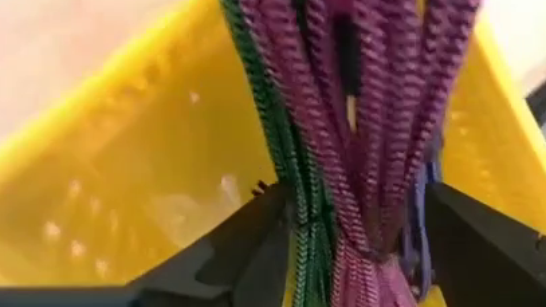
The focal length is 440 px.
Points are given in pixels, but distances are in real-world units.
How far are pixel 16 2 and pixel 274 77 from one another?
96 mm

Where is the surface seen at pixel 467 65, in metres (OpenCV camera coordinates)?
(0.052, -0.024, 0.110)

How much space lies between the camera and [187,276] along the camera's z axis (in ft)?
0.214

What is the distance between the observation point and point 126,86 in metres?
0.085

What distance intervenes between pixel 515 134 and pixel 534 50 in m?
0.117

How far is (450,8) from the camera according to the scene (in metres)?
0.070

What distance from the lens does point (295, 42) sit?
0.076 metres

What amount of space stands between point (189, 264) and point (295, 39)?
0.041 meters

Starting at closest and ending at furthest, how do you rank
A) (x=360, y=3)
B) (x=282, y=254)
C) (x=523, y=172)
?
(x=360, y=3)
(x=282, y=254)
(x=523, y=172)

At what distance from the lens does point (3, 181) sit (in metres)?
0.080

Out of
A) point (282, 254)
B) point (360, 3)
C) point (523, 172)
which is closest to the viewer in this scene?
point (360, 3)

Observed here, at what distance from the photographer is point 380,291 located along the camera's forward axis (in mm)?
112

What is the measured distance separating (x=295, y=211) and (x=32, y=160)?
0.182 ft

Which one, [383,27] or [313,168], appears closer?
[383,27]

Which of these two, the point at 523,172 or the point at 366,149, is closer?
the point at 366,149

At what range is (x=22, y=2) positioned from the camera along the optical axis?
0.134 m

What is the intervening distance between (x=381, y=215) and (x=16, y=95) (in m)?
0.115

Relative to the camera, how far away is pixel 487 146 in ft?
0.417

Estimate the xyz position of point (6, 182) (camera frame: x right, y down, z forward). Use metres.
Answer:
(-0.046, 0.005, 0.081)

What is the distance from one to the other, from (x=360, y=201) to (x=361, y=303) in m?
0.033

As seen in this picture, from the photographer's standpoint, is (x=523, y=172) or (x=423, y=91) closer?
(x=423, y=91)

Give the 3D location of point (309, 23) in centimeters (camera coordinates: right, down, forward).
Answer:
(0.6, -2.3, 7.4)

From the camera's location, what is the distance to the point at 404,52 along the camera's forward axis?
2.90 inches
